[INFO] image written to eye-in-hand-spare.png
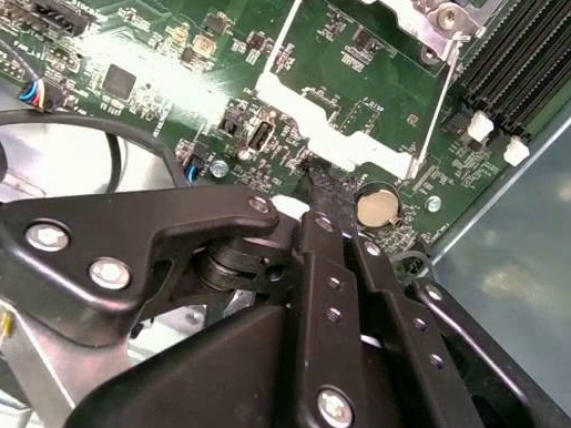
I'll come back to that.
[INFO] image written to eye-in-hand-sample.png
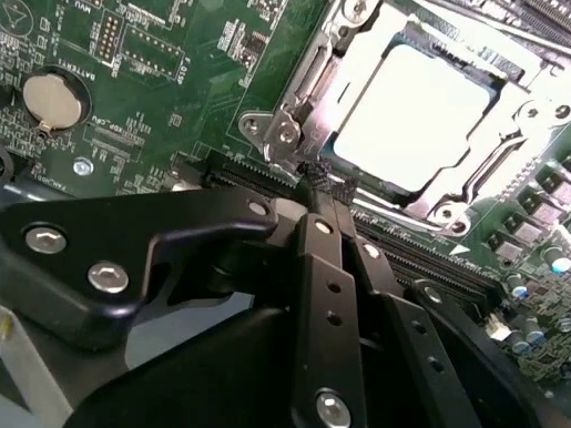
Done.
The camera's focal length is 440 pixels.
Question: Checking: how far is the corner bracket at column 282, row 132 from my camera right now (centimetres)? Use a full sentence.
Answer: The corner bracket at column 282, row 132 has a depth from the camera of 15.6 cm.

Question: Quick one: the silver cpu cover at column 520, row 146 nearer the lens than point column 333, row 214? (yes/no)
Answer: no

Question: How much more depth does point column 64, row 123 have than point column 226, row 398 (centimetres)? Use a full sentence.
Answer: Relative to the camera, point column 64, row 123 is deeper than point column 226, row 398 by 9.3 cm.

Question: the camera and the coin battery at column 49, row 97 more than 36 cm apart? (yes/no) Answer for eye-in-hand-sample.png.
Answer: no

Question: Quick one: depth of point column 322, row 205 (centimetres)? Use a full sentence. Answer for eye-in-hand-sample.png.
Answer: Seen from the camera, point column 322, row 205 lies at a depth of 13.6 cm.

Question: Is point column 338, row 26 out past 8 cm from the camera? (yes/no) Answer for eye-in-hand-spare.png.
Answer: yes

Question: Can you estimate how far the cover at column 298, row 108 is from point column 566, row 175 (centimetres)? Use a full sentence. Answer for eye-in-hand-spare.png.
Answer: Point column 566, row 175 and the cover at column 298, row 108 sit about 11.3 cm from each other.

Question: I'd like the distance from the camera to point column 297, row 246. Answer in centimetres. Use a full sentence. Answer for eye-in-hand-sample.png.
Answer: Relative to the camera, point column 297, row 246 sits at a depth of 10.6 cm.

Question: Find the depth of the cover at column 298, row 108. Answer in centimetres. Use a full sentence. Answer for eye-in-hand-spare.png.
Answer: The camera sees the cover at column 298, row 108 at a depth of 13.7 cm.

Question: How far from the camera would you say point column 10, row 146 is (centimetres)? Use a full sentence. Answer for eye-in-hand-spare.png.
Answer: From the lens, point column 10, row 146 is about 20.3 cm away.

